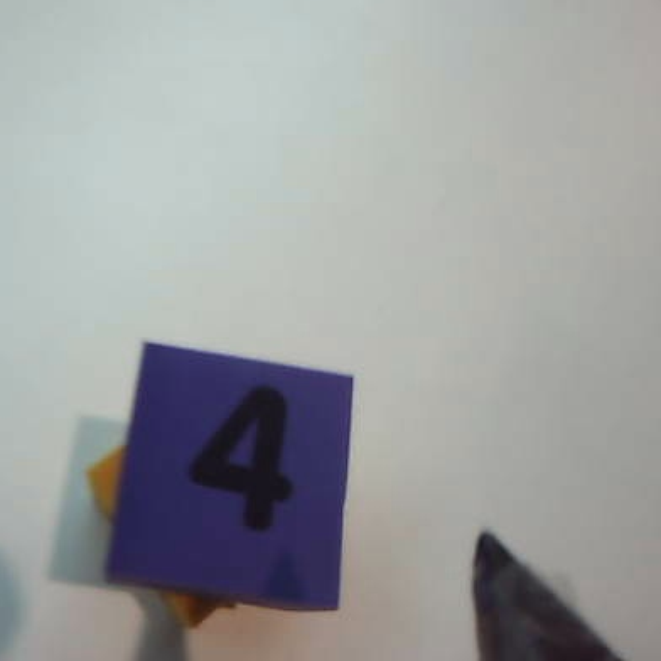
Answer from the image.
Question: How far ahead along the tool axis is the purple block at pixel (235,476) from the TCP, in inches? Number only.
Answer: 2.4

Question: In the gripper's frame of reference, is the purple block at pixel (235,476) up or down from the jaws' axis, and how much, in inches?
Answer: down by 1.8

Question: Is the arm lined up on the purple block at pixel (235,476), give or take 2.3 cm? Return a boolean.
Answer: False

